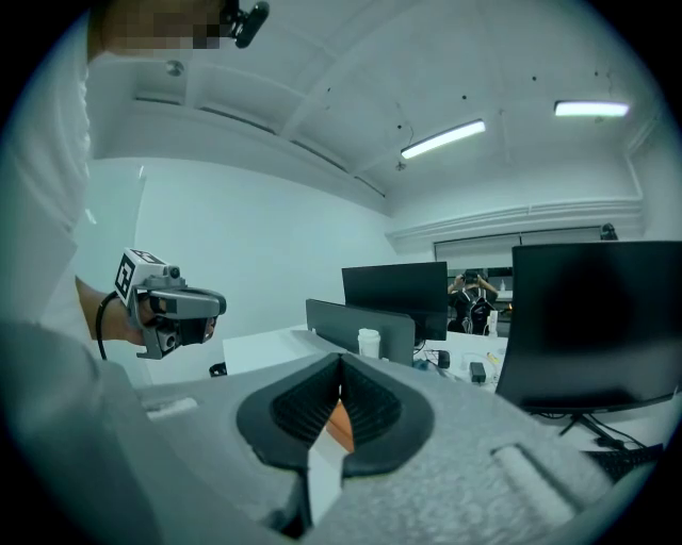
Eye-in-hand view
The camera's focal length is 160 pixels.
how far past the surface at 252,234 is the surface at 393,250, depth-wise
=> 2.18 metres.
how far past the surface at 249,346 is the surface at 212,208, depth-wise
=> 0.50 metres.
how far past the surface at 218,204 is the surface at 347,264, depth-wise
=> 1.27 metres.
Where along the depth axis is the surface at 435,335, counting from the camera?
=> 0.67 metres.
